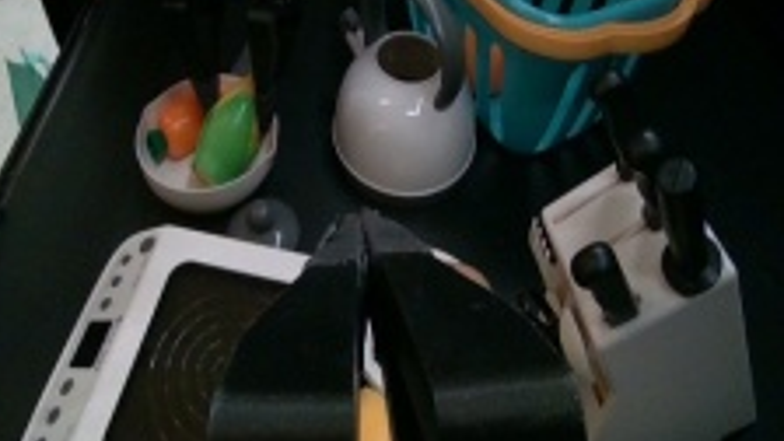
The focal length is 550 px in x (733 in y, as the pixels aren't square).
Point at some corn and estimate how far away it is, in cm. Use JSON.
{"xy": [232, 141], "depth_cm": 41.7}
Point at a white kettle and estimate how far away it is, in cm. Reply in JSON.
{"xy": [407, 106], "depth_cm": 40.9}
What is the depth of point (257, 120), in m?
0.428
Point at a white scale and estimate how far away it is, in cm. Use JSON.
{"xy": [190, 358], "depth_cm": 32.5}
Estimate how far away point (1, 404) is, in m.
0.345
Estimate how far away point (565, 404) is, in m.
0.073
